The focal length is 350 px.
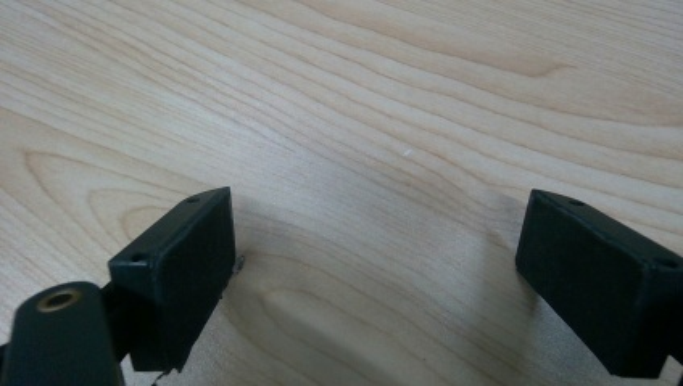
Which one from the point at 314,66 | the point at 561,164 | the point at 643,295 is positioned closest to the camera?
the point at 643,295

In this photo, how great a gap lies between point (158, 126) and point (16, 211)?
0.050 meters

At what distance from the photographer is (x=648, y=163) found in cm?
11.7

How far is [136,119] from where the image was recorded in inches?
4.98

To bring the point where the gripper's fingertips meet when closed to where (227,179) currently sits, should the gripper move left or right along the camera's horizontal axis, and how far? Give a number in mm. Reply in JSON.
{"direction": "left", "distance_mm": 46}

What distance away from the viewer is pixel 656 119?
12.5cm

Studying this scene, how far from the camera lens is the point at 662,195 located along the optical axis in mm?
111

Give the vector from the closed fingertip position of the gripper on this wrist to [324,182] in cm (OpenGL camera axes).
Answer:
(-1.4, 1.0, -0.2)

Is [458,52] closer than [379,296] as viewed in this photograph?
No

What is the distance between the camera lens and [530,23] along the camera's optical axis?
148mm

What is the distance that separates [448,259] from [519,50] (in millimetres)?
95

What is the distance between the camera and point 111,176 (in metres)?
0.116

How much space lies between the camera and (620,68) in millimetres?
136

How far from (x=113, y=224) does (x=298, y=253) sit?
59mm

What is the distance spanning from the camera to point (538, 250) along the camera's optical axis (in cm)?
8.3

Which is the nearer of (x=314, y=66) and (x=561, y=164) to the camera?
(x=561, y=164)

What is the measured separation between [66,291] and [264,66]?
0.342 ft

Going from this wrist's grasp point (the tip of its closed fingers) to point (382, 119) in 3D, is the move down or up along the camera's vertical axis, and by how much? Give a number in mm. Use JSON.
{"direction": "up", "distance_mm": 33}

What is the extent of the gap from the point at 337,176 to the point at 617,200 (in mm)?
90

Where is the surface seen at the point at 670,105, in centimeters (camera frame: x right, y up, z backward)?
(12.1, 3.2, -12.7)

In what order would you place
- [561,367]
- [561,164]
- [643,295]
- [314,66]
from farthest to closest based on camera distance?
[314,66], [561,164], [561,367], [643,295]

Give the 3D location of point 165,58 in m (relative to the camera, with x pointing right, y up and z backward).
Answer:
(-0.071, 0.054, -0.140)

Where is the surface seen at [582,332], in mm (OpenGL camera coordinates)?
(49, -29, -71)

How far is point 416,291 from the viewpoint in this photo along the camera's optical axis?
0.100 m

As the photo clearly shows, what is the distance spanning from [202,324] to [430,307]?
0.060m

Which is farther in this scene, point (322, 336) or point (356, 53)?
point (356, 53)

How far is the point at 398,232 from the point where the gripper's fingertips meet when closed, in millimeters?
12
